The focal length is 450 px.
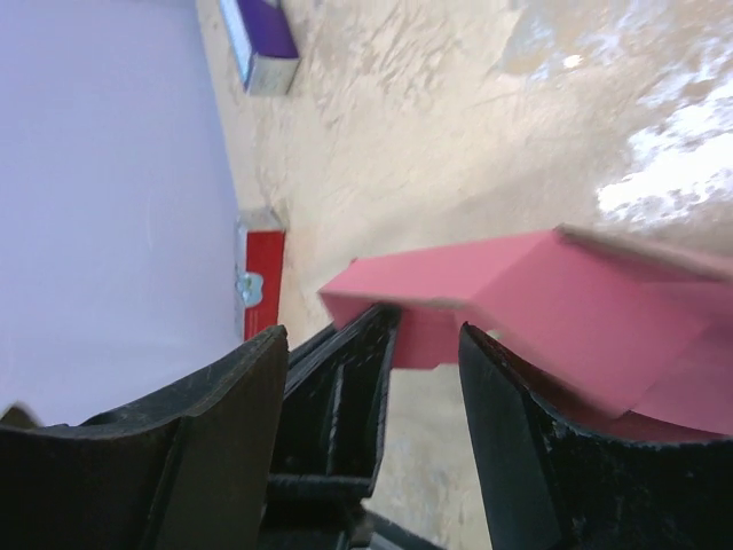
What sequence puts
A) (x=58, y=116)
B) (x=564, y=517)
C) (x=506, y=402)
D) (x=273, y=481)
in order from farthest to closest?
(x=58, y=116) > (x=273, y=481) > (x=506, y=402) > (x=564, y=517)

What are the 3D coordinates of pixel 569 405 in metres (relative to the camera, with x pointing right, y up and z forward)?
(0.036, -0.023, 0.084)

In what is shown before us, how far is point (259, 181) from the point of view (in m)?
0.53

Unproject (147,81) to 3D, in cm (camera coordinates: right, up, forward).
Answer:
(-32.4, 28.4, 63.3)

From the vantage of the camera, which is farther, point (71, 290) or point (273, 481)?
point (71, 290)

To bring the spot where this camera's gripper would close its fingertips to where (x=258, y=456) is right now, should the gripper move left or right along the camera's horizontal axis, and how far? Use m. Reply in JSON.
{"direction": "left", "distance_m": 0.028}

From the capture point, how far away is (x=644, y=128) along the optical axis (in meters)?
0.16

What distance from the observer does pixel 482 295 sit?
13.4 cm

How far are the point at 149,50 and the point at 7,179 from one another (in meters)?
0.27

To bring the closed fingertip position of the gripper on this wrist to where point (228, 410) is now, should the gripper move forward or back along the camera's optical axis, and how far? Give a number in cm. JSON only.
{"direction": "back", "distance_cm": 5.9}

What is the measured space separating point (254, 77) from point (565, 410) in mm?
386

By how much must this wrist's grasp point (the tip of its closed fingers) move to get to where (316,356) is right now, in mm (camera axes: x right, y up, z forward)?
(-25, -15, 49)

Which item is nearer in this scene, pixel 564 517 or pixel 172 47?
pixel 564 517

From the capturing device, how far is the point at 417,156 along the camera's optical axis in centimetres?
27.0

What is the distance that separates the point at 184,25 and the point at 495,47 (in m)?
0.65

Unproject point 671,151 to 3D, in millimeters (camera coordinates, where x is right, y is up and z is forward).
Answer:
(101, 44, 151)

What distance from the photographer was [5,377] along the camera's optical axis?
495 millimetres

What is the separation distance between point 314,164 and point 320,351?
236mm

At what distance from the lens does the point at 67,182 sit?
1.841 feet

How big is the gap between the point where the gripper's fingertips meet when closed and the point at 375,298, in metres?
0.02

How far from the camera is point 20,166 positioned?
1.777 ft

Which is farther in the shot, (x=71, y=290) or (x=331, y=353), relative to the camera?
(x=71, y=290)

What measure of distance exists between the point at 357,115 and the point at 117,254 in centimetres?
41.4

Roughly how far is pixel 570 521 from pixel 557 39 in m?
0.18

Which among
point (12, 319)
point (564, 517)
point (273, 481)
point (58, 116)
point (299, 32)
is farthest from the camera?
point (58, 116)

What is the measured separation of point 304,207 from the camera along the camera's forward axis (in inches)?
16.87

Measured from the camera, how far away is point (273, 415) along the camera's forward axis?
0.418 feet
